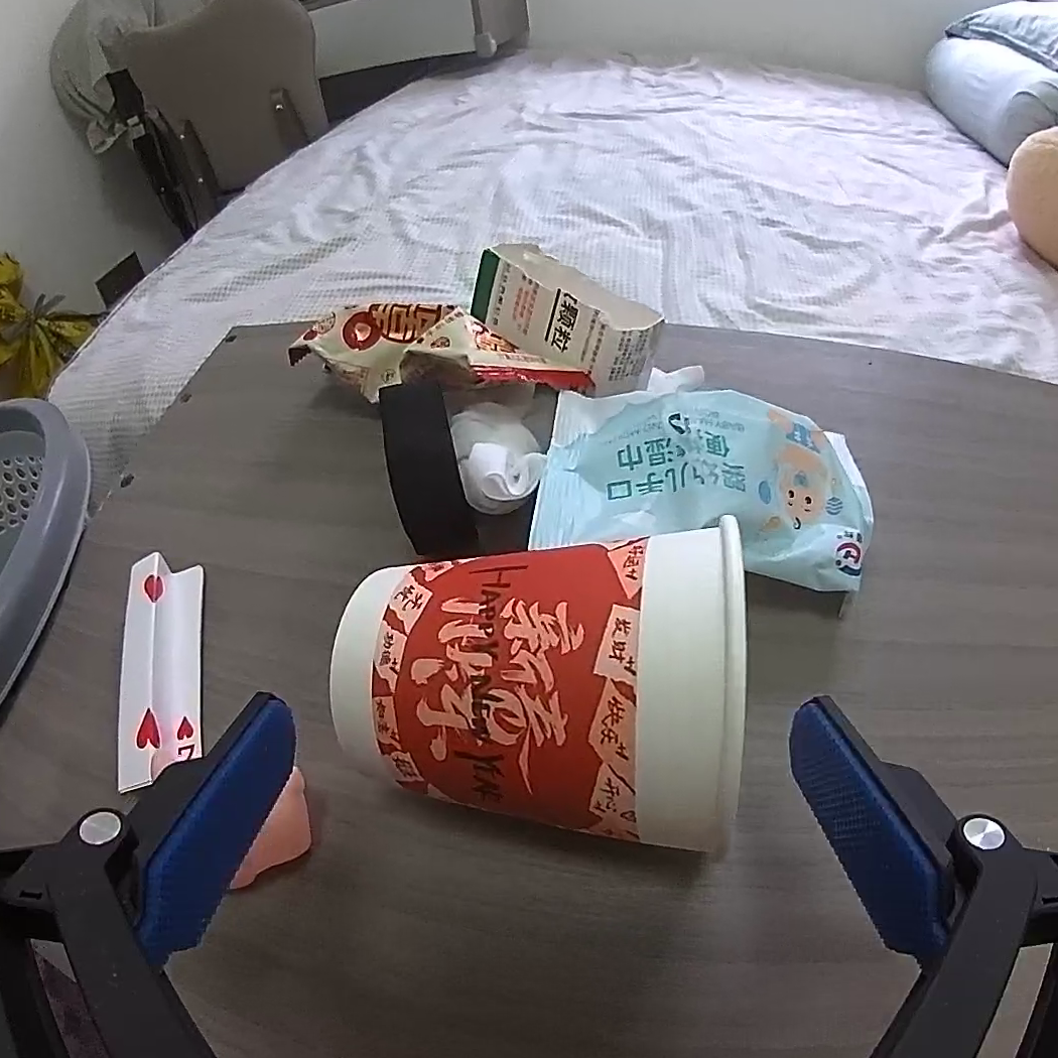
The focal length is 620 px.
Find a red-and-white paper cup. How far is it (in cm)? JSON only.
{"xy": [562, 686], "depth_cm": 10.3}
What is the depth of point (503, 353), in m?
0.20
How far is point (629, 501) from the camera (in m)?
0.16
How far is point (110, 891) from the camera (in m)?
0.05
